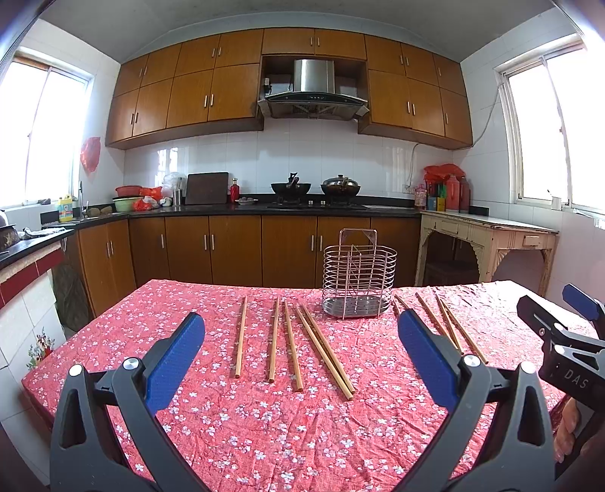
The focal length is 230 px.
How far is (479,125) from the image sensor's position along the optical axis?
4.833 ft

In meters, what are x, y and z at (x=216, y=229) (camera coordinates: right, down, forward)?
(-0.579, -0.110, 1.519)

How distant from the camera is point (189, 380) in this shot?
0.24m

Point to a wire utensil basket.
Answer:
[360,279]

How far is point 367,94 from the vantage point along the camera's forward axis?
1563 millimetres

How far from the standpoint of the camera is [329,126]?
1.92 metres

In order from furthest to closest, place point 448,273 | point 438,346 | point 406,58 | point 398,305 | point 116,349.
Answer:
point 406,58 → point 448,273 → point 398,305 → point 116,349 → point 438,346

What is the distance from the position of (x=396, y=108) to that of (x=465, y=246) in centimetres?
123.9

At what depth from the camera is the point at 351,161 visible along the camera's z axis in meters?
1.99

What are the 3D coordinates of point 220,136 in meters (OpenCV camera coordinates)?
(-0.758, -1.014, 1.909)

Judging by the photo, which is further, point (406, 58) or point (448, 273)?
point (406, 58)

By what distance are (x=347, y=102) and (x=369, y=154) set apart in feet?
2.01

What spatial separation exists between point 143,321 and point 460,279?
1511 mm

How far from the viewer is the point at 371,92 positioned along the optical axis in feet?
4.99

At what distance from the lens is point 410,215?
5.062ft

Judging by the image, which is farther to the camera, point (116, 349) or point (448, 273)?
point (448, 273)

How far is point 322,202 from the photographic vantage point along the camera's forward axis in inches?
69.35

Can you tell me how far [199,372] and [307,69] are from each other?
204.6 centimetres

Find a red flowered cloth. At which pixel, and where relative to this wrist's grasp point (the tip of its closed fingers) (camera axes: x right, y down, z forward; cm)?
(265,424), offset (-3.9, 15.6, 6.4)
